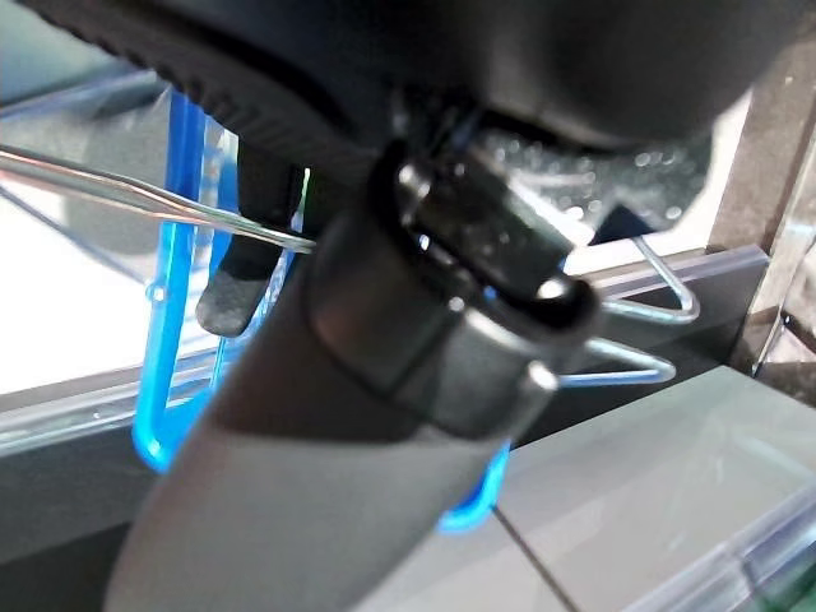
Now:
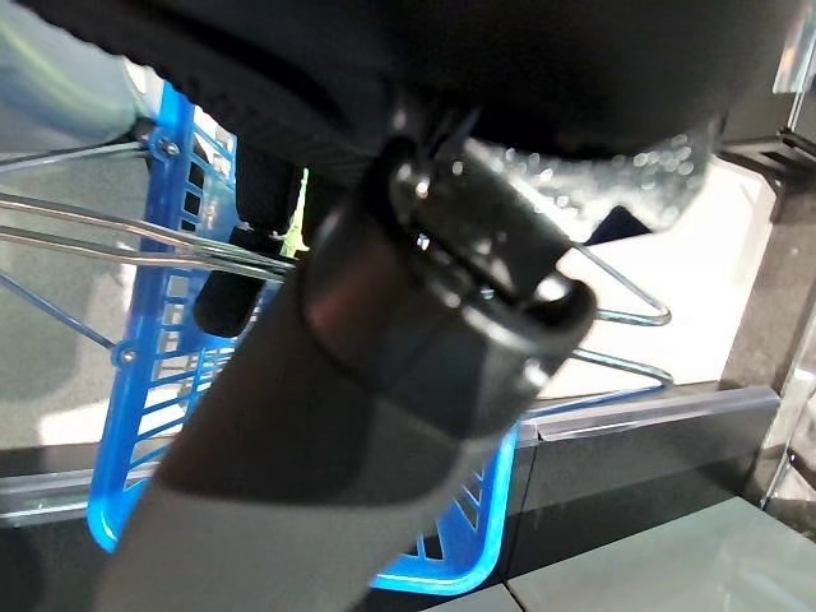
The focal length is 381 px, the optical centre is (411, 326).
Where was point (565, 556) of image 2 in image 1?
[525, 442]
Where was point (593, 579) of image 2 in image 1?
[550, 460]
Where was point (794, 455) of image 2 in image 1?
[789, 317]
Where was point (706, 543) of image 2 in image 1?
[679, 415]
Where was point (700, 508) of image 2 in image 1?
[678, 381]
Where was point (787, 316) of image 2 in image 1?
[779, 161]
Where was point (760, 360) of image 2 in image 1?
[749, 217]
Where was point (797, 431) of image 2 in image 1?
[791, 291]
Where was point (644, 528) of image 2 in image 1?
[613, 407]
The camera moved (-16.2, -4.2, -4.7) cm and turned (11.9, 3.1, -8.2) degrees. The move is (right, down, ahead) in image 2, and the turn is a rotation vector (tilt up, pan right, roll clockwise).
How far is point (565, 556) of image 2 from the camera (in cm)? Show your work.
Match in image 1: (525, 442)
Lens distortion: small
Corrected for the turn = (525, 442) rotated by (-11.9, -3.1, 8.2) degrees = (488, 549)
Parallax in x = 488 - 565 = -77 px
Pixels from centre = 488 - 411 = 77 px
Depth = (focal length * move right - pixels from centre * move ahead) / parallax = (381 * (-16.2) - 77 * (-4.7)) / (-77) = (-6172.2 - (-361.9)) / (-77) = -5810.3 / (-77) = 75.5 cm
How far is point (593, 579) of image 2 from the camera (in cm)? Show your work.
Match in image 1: (550, 460)
Lens distortion: small
Corrected for the turn = (550, 460) rotated by (-11.9, -3.1, 8.2) degrees = (513, 573)
Parallax in x = 513 - 593 = -80 px
Pixels from centre = 513 - 411 = 102 px
Depth = (focal length * move right - pixels from centre * move ahead) / parallax = (381 * (-16.2) - 102 * (-4.7)) / (-80) = (-6172.2 - (-479.4)) / (-80) = -5692.8 / (-80) = 71.2 cm
